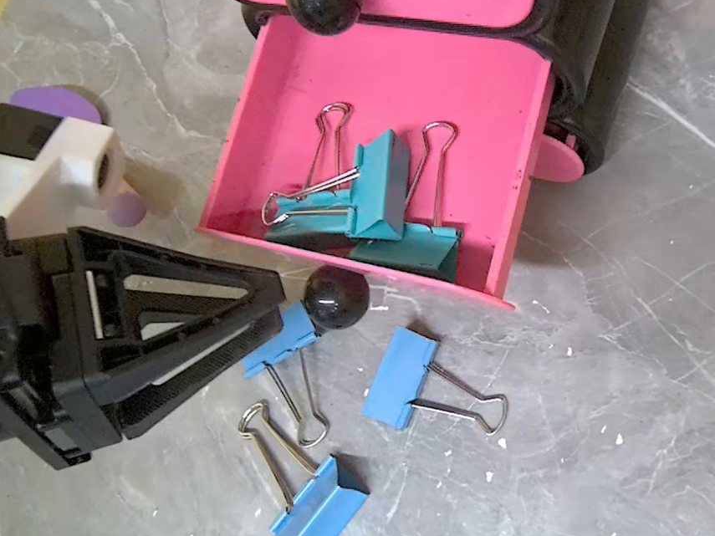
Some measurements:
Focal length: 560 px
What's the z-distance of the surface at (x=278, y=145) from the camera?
13.8 in

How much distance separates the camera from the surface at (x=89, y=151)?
12.6 in

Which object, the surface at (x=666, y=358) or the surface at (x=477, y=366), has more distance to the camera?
the surface at (x=477, y=366)

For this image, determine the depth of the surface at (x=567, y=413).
11.4 in

